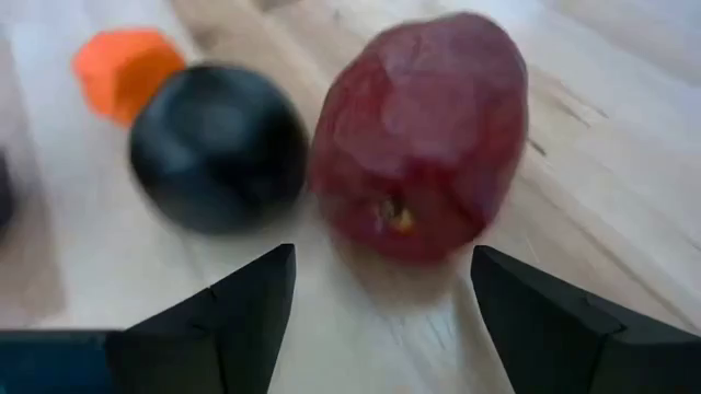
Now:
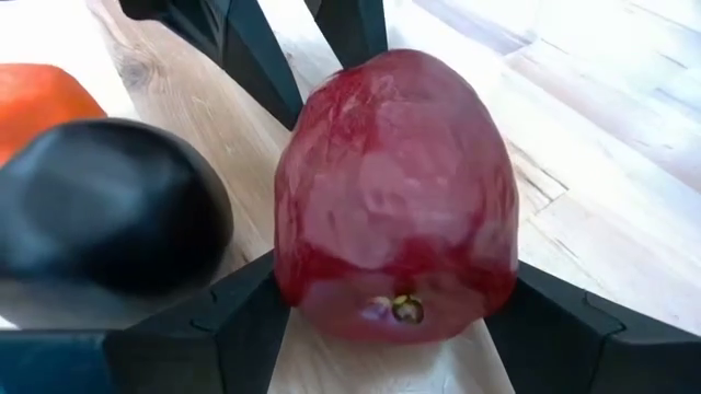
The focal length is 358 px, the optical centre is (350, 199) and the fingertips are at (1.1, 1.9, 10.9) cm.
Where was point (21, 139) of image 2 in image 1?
[136, 91]
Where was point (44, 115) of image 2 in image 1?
[151, 71]
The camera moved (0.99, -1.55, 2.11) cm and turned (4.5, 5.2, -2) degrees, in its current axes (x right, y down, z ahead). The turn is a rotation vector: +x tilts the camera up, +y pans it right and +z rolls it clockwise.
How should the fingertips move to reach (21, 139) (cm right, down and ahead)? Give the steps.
Match in image 1: (136, 91)
Lens distortion: small
Without the rotation = (136, 91) rotated by (-4.5, -5.2, 2) degrees = (98, 107)
Disparity in x = 98 − 21 = 77 px
Pixels from centre = 98 − 350 = -252 px
Depth = (focal length × move right − pixels from centre × move ahead) ÷ disparity = (358 × 0.99 − (-252) × 2.11) ÷ 77 = (354.42 − (-531.72)) ÷ 77 = 886.14 ÷ 77 = 11.5 cm
Right of the camera = (x − centre x) × depth ÷ focal length = (21 − 350) × 11.5 ÷ 358 = -10.6 cm
Down from the camera = (y − centre y) × depth ÷ focal length = (139 − 199) × 11.5 ÷ 358 = -1.9 cm
Offset = (right, down, depth) − fingertips = (-10.6, -1.9, 11.5) − (1.1, 1.9, 10.9) = (-11.7, -3.8, 0.6) cm
Would the fingertips close on that exact spot? no
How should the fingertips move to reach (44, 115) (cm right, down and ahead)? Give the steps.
Match in image 1: (151, 71)
Lens distortion: small
Without the rotation = (151, 71) rotated by (-4.5, -5.2, 2) degrees = (116, 88)
Disparity in x = 116 − 44 = 72 px
Pixels from centre = 116 − 350 = -234 px
Depth = (focal length × move right − pixels from centre × move ahead) ÷ disparity = (358 × 0.99 − (-234) × 2.11) ÷ 72 = (354.42 − (-493.74)) ÷ 72 = 848.16 ÷ 72 = 11.8 cm
Right of the camera = (x − centre x) × depth ÷ focal length = (44 − 350) × 11.8 ÷ 358 = -10.1 cm
Down from the camera = (y − centre y) × depth ÷ focal length = (115 − 199) × 11.8 ÷ 358 = -2.8 cm
Offset = (right, down, depth) − fingertips = (-10.1, -2.8, 11.8) − (1.1, 1.9, 10.9) = (-11.2, -4.7, 0.9) cm
Would the fingertips close on that exact spot? no
